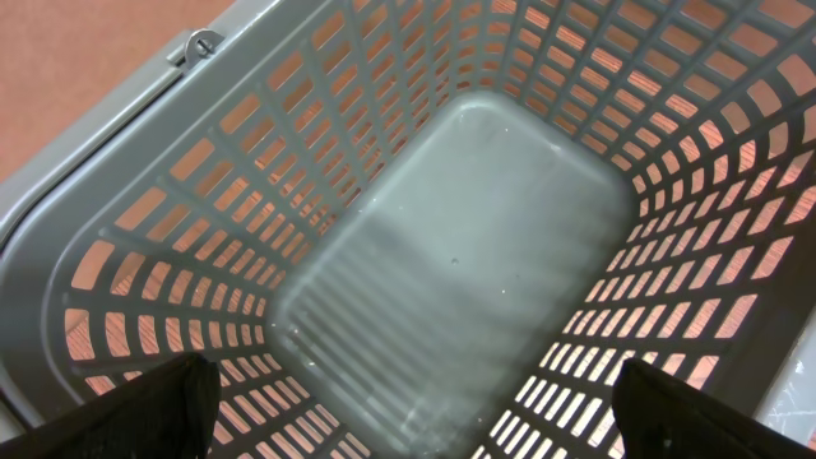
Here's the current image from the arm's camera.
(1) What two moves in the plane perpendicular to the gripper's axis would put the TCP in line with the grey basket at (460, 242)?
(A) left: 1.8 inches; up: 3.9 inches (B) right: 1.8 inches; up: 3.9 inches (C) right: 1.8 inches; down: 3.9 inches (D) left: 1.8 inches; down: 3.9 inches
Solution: C
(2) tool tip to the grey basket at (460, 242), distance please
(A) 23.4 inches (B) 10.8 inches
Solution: B
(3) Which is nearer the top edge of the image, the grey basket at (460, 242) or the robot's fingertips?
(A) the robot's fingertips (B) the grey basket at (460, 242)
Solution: B
